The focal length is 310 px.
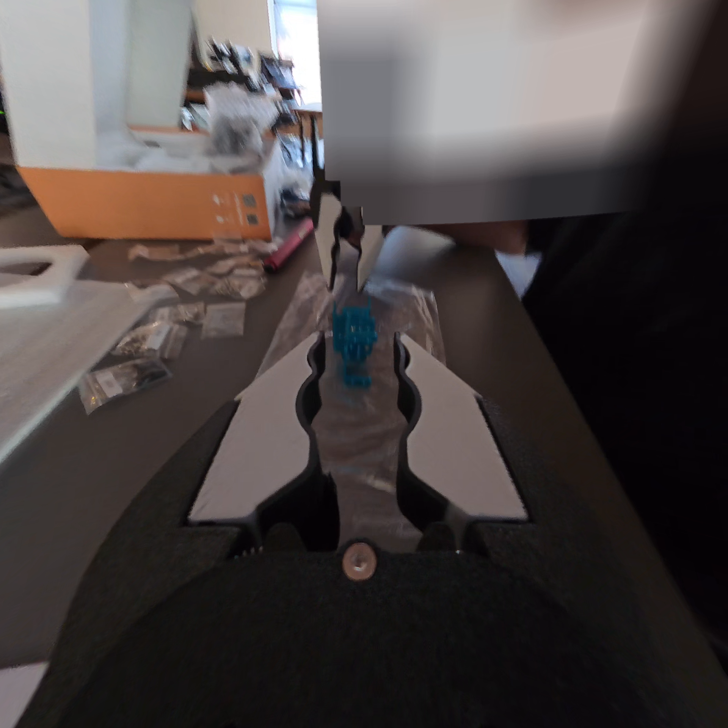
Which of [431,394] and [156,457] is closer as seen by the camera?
[431,394]

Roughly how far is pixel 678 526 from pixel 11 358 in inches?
20.07

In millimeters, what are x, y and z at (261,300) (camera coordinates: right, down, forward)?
(-120, -75, 357)

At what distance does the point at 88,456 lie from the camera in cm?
20.7

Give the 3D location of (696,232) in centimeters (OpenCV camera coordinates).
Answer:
(22.4, -8.8, 20.6)

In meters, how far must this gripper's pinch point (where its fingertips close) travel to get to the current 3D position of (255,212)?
0.382

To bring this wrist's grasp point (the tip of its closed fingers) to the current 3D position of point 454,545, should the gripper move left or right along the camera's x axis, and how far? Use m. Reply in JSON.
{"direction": "right", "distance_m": 0.017}

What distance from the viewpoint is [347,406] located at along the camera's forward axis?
255 mm

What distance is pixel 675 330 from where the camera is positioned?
0.689 feet

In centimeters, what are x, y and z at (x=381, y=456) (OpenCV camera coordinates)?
(1.3, 6.8, 22.4)

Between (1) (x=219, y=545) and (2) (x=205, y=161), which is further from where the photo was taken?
(2) (x=205, y=161)

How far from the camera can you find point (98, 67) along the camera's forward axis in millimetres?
455

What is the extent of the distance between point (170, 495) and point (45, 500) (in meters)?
0.201

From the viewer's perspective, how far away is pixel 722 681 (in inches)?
5.93

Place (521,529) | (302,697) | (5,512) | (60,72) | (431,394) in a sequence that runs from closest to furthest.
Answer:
1. (302,697)
2. (521,529)
3. (431,394)
4. (5,512)
5. (60,72)

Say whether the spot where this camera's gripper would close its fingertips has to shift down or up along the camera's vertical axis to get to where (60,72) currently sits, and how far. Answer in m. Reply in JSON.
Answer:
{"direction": "up", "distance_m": 0.289}

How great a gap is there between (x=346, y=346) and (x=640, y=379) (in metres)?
0.226

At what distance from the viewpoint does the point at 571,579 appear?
0.174 ft

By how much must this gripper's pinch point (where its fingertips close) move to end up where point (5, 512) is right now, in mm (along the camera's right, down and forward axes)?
(-210, 101, 26)

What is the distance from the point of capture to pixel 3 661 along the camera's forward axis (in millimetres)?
137

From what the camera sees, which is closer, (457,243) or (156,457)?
(156,457)

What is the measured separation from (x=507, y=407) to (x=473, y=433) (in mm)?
211

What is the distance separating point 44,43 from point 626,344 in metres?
0.609

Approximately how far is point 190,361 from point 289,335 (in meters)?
0.092

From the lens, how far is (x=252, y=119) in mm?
581

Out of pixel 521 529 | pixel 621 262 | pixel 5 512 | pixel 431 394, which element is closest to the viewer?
pixel 521 529

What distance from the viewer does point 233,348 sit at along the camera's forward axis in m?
0.294
